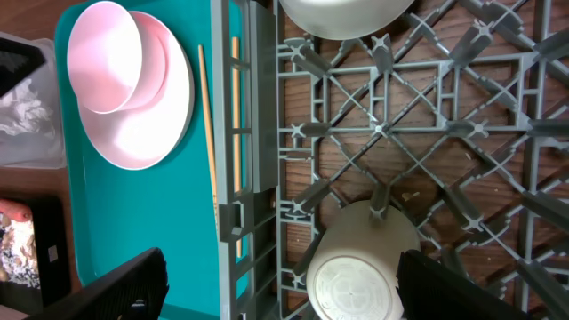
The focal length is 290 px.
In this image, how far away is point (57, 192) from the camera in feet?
1.476

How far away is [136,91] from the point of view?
1.005ft

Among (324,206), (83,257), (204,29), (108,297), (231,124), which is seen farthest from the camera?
(83,257)

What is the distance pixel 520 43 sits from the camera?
0.204 meters

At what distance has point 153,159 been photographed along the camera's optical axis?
1.155ft

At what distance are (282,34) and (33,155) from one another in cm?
43.1

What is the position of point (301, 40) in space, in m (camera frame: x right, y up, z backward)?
(0.017, 0.101, -0.246)

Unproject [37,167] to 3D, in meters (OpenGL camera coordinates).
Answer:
(-0.386, -0.014, -0.452)

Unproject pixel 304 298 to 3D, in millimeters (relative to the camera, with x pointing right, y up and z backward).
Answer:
(24, -145, -298)

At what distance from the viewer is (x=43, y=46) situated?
0.410 metres

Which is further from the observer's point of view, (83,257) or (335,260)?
(83,257)

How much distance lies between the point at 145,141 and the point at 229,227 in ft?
0.677

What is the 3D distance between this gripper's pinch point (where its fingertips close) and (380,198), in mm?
122

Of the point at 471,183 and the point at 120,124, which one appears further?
the point at 120,124

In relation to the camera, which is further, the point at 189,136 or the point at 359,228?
the point at 189,136

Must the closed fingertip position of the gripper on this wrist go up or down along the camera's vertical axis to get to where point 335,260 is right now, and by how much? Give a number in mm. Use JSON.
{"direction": "down", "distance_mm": 24}

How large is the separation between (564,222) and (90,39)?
468 mm

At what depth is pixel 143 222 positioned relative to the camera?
383mm

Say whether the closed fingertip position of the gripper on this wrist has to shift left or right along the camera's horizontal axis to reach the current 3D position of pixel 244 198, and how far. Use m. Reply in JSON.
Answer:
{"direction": "left", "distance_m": 0.030}

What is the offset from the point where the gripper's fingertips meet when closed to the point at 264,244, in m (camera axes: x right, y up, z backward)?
(-0.016, -0.046, -0.178)

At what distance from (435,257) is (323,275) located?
0.133 metres

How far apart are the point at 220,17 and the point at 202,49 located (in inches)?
5.23

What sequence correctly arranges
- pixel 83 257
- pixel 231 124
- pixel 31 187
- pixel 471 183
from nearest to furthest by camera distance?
pixel 231 124 → pixel 471 183 → pixel 83 257 → pixel 31 187

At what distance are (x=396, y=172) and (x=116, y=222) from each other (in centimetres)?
37.3

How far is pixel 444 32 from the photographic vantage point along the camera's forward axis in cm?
22.8

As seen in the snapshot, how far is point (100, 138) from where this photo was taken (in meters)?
0.379

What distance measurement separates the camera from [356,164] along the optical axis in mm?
258
